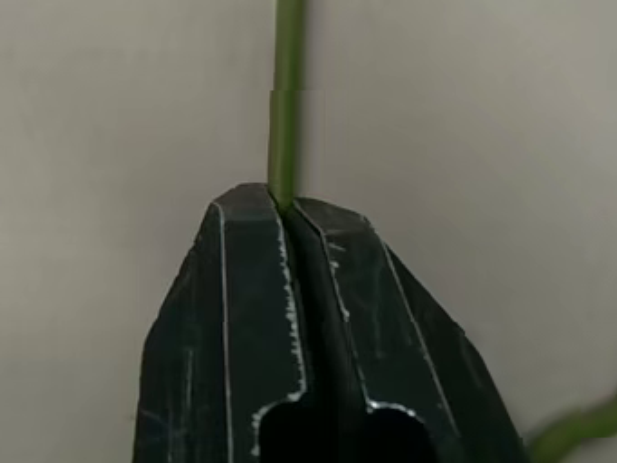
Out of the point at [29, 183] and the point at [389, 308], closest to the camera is the point at [389, 308].
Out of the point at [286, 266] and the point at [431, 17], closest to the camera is the point at [286, 266].
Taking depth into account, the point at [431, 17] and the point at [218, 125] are 1.5 in apart.
